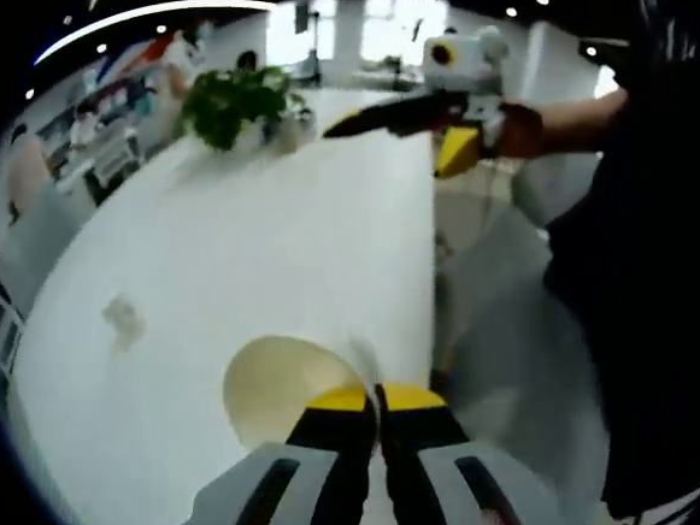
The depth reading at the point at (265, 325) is 328 millimetres.
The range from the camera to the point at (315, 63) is 1649 millimetres.
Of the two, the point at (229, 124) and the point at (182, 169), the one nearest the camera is the point at (229, 124).
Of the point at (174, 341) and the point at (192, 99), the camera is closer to the point at (174, 341).
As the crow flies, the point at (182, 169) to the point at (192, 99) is 289 millimetres.
